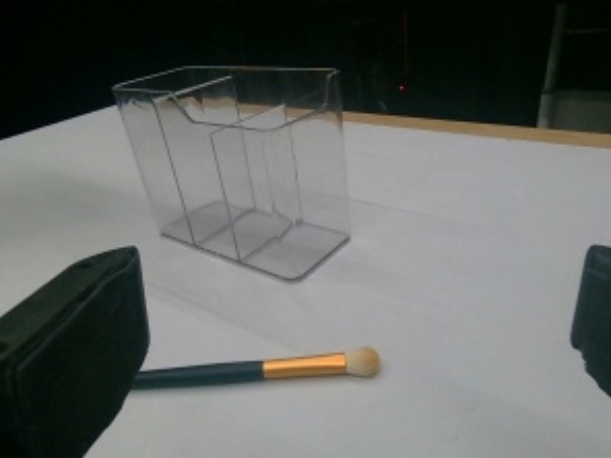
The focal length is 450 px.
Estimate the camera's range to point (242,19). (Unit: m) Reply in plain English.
In camera coordinates, point (242,19) has a depth of 1.468m.
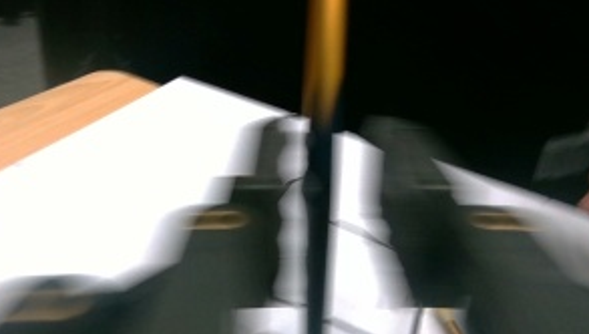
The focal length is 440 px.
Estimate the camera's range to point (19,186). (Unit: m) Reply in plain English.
In camera coordinates, point (19,186) has a depth of 0.288m.
